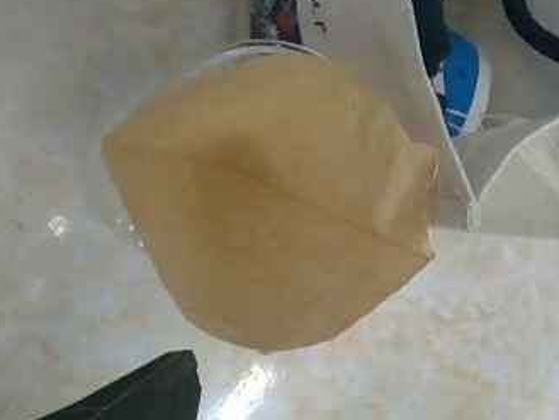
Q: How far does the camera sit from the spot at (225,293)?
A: 21.2cm
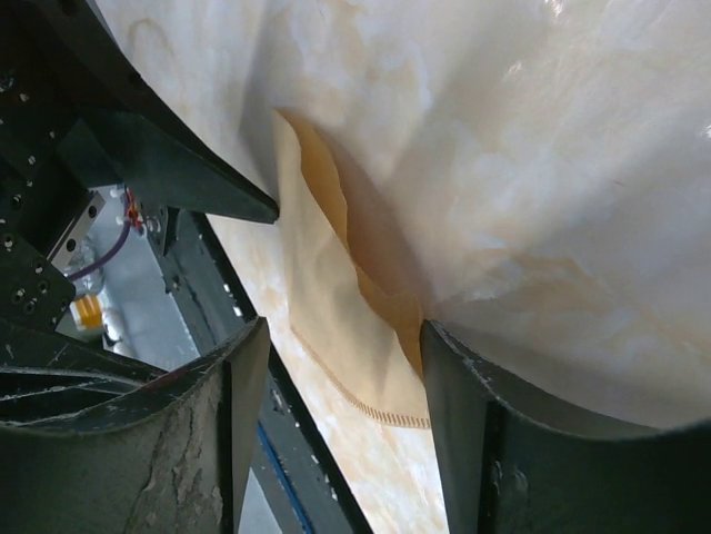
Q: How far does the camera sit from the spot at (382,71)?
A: 13.8cm
